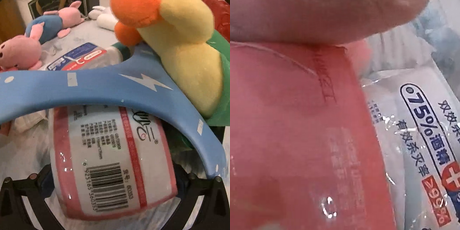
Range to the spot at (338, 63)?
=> 7.6 centimetres
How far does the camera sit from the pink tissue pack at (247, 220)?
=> 5.0 centimetres
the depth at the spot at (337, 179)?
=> 6.2 centimetres
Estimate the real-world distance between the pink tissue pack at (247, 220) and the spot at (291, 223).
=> 1.0 centimetres
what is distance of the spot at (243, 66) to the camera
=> 6.3 centimetres
